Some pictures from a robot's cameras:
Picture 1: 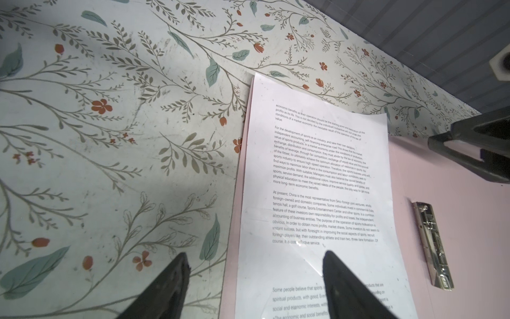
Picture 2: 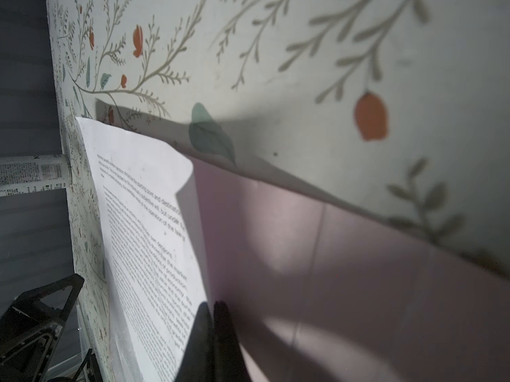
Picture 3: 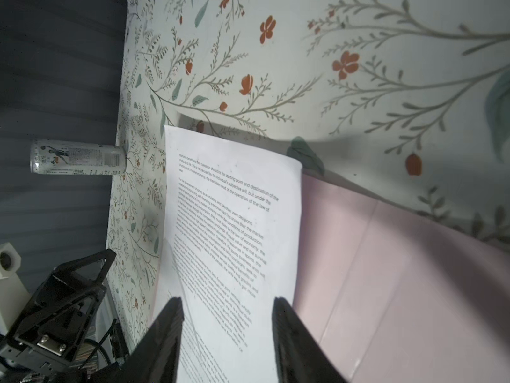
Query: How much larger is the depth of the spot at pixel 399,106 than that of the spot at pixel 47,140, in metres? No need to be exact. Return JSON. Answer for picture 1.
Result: {"estimate_m": 0.21}
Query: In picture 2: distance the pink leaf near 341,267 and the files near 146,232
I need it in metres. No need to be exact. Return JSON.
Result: {"estimate_m": 0.12}
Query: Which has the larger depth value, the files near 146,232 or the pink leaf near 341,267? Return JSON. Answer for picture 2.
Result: {"estimate": "files"}
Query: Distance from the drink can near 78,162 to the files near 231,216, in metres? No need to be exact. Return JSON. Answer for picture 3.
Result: {"estimate_m": 0.33}
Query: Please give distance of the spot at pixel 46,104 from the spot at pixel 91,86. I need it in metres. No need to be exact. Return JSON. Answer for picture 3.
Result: {"estimate_m": 0.09}
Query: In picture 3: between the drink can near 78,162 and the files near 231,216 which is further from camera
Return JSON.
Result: {"estimate": "drink can"}
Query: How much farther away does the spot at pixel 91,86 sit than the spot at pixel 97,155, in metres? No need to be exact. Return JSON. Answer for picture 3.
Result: {"estimate_m": 0.06}
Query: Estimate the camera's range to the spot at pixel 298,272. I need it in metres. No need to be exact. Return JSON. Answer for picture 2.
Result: {"estimate_m": 0.07}
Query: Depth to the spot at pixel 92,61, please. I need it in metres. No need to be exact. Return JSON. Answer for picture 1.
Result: {"estimate_m": 0.17}
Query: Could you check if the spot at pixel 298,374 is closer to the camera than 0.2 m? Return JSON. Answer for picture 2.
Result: {"estimate": true}
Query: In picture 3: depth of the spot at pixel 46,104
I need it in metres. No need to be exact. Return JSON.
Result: {"estimate_m": 0.38}
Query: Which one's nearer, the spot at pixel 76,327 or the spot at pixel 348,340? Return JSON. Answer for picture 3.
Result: {"estimate": "spot at pixel 348,340"}
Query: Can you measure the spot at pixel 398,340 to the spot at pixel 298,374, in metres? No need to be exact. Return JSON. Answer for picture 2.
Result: {"estimate_m": 0.04}
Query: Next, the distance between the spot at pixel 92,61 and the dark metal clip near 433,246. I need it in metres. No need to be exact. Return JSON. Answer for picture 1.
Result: {"estimate_m": 0.43}
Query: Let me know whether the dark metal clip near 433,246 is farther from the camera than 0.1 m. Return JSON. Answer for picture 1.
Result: {"estimate": true}
